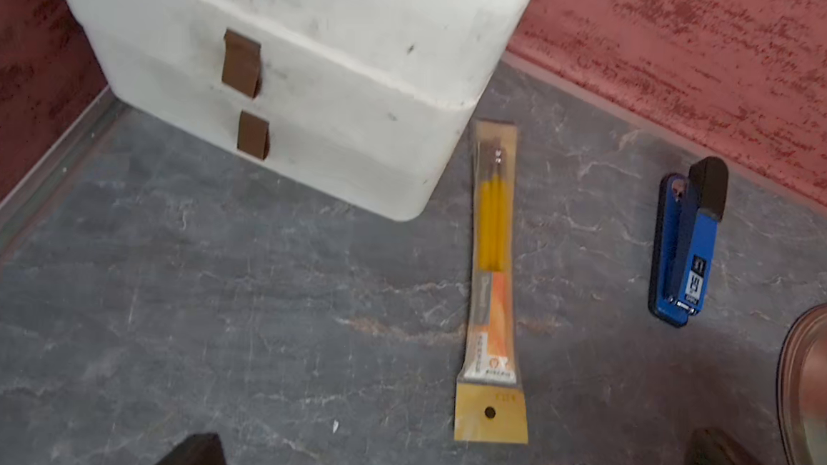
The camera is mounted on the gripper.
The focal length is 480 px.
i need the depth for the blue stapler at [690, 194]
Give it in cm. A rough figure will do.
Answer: 46
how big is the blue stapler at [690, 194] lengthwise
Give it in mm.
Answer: 149
